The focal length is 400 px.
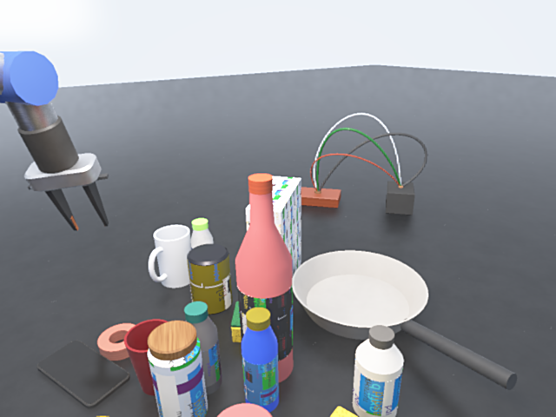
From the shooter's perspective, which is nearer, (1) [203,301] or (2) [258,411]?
(2) [258,411]

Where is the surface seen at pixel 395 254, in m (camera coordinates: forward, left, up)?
(0.908, -0.265, -0.105)

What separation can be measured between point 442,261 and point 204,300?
0.517m

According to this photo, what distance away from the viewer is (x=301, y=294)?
74.0cm

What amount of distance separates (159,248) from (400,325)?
0.453 metres

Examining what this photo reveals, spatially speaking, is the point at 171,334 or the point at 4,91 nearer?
the point at 171,334

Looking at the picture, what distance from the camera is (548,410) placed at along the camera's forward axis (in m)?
0.530

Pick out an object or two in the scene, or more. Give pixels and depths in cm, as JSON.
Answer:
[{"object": "bottle", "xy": [377, 374], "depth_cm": 48.5}, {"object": "pan", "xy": [378, 301], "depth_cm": 74.5}]

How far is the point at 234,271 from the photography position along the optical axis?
0.859 m

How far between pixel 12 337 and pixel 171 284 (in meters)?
0.275

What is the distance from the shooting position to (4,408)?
0.551 metres

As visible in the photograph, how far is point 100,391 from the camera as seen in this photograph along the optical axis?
56.4 cm

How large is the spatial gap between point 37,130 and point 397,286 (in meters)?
0.672

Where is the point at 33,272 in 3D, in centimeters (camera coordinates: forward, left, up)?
(87.3, 53.0, -13.8)

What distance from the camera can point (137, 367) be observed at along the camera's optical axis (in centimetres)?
54.1

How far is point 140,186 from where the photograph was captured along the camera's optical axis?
1.364 m

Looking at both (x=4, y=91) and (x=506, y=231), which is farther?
(x=506, y=231)

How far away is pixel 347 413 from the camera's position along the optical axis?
1.648ft
